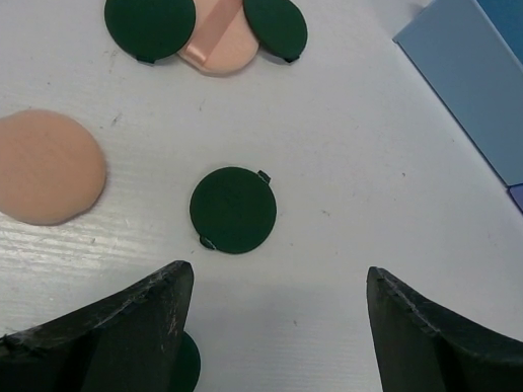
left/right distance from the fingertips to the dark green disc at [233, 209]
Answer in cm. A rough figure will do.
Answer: left 3
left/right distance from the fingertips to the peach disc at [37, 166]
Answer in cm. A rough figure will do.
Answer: left 12
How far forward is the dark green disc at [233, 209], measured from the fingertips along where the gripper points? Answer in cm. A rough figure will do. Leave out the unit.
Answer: 8
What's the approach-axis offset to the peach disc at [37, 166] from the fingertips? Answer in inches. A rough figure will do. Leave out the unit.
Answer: 3
